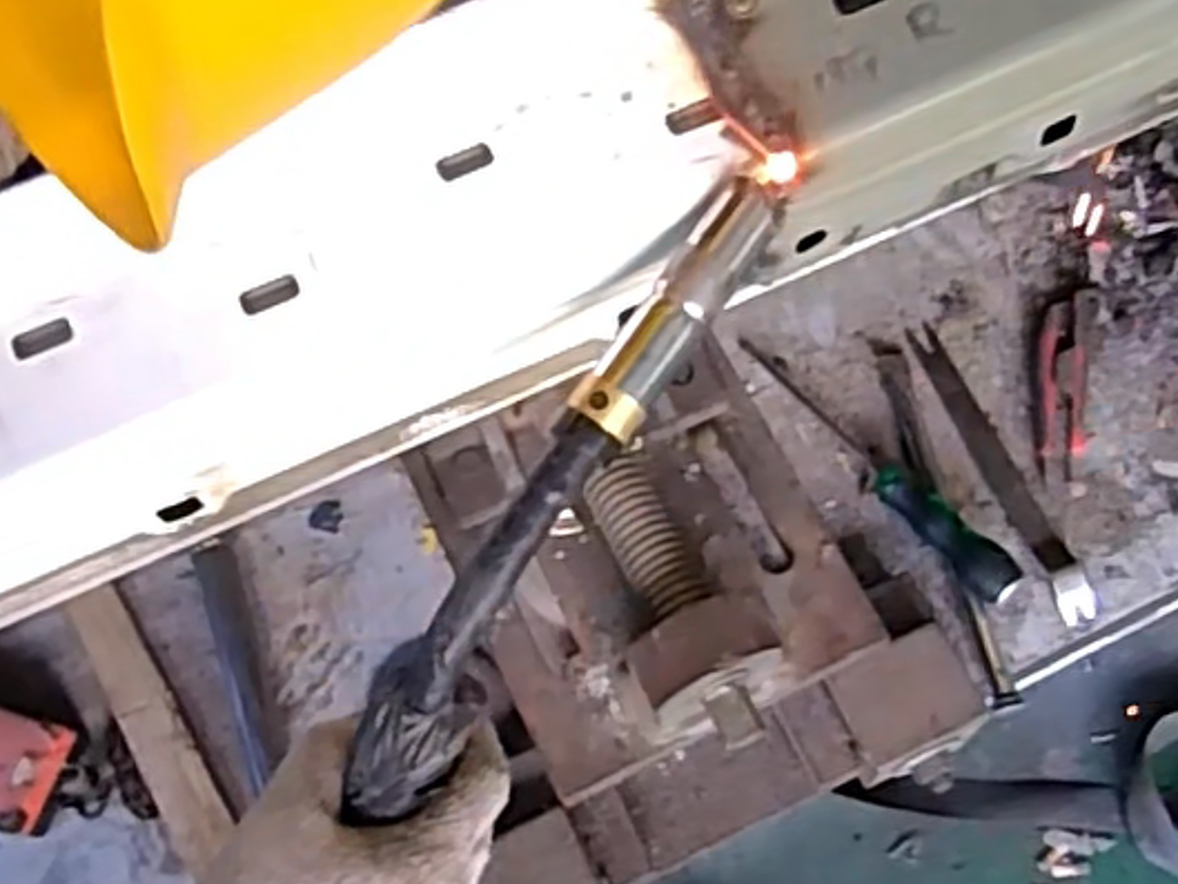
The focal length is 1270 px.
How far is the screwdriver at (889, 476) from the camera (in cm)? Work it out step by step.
Opposite edges: (744, 338), (1000, 606)
True size parallel to the image plane ≈ 25.1 cm
Apparent size = sqrt((1000 - 744)^2 + (606 - 338)^2) = 371 px
Depth = focal length * true size / apparent size = 1270 * 25.1 / 371 = 85.9 cm
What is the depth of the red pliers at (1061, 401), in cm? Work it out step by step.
Opposite edges: (1076, 287), (1059, 490)
True size parallel to the image plane ≈ 14.2 cm
Apparent size = sqrt((1076 - 1059)^2 + (490 - 287)^2) = 204 px
Depth = focal length * true size / apparent size = 1270 * 14.2 / 204 = 88.4 cm
